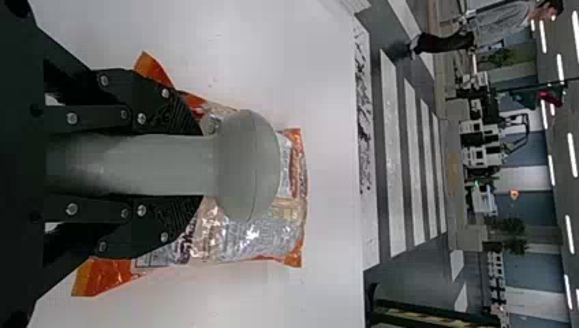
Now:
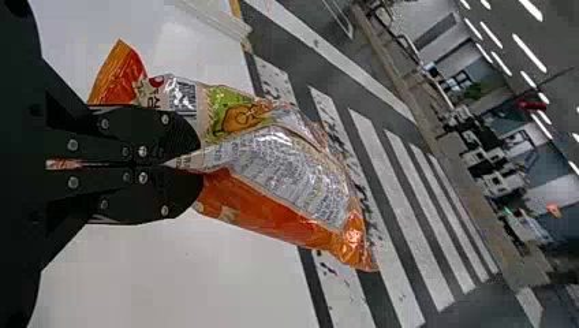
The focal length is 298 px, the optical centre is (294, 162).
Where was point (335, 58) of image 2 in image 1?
out of view
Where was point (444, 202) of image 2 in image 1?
[428, 163]
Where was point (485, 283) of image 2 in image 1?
[432, 240]
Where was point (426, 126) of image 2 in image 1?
[441, 82]
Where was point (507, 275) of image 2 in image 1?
[451, 236]
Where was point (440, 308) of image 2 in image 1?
[393, 253]
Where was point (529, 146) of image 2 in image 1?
[523, 130]
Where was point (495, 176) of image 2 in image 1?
[479, 150]
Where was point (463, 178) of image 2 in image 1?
[453, 143]
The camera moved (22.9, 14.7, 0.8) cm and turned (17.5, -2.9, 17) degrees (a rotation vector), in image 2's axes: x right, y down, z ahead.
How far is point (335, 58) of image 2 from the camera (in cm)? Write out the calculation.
Same point in image 1: out of view, so can't triangulate
Depth by eye ≈ 420.7 cm
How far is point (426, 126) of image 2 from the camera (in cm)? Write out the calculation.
Same point in image 1: (441, 82)
Lens distortion: small
Corrected for the turn = (441, 82) rotated by (-17.5, 2.9, -17) degrees = (435, 133)
Shift in x = 435 - 426 = 9 px, too small to triangulate
Depth by eye ≈ 627.6 cm
